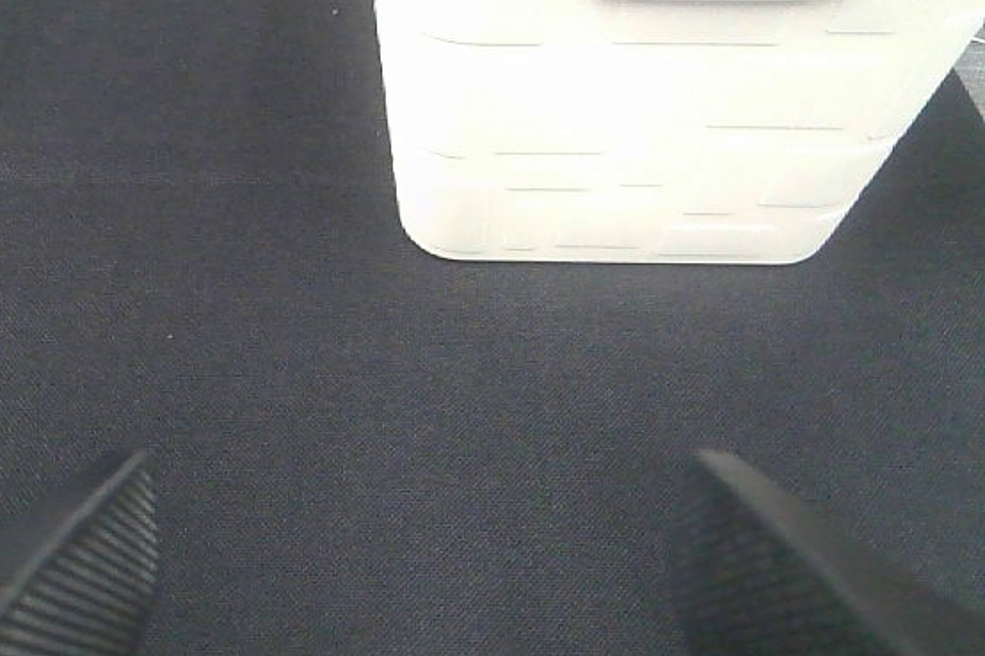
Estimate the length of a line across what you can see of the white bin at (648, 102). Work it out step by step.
Real span: about 20.1 cm
Edge pixels: (383, 76), (944, 76)
Span in the image = 944 - 383 = 561 px
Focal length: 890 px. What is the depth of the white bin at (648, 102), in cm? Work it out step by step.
Distance = focal length * real span / span in the image = 890 * 20.1 / 561 = 31.9 cm
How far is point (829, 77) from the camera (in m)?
0.32
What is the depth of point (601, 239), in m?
0.40
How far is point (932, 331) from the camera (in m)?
0.39
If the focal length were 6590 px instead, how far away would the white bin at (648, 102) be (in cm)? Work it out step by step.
Distance = focal length * real span / span in the image = 6590 * 20.1 / 561 = 236.1 cm
